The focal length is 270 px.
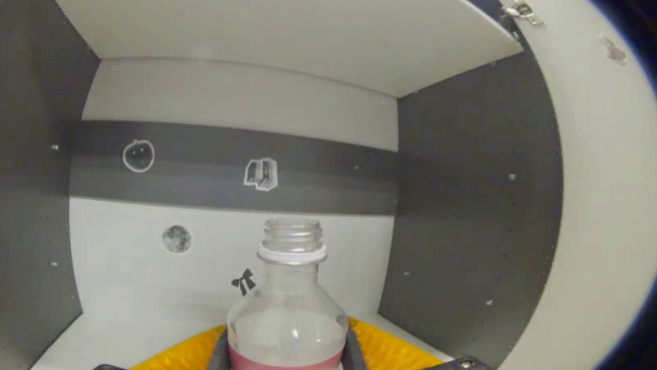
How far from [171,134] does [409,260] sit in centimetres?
40.3

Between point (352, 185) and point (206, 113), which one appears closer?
point (206, 113)

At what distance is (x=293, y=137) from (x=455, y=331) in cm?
37.7

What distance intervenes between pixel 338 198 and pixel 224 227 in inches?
6.42

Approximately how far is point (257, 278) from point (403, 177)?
0.285 meters

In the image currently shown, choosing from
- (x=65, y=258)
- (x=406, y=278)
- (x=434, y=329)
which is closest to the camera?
(x=65, y=258)

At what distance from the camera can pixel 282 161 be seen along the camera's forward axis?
1.099ft

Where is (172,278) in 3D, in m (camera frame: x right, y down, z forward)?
(-0.198, 0.141, 0.275)

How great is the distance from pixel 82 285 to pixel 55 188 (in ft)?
0.547

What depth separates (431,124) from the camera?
0.371 metres

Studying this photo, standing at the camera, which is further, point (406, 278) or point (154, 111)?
point (406, 278)

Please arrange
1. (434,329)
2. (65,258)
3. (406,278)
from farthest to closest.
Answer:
(406,278), (434,329), (65,258)

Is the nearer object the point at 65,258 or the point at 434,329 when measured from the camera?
the point at 65,258

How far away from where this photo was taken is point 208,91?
0.291 metres

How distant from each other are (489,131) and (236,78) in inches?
13.05

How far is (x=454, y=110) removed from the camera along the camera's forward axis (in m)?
0.329

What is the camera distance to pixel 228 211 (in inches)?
12.04

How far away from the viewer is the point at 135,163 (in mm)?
254

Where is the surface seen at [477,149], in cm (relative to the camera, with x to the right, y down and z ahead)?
(19.5, -5.2, 29.5)

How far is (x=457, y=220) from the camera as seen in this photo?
1.054 feet

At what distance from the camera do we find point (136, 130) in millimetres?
254

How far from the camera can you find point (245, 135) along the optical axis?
0.315 metres

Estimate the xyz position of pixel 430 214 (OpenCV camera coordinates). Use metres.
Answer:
(0.154, 0.047, 0.367)
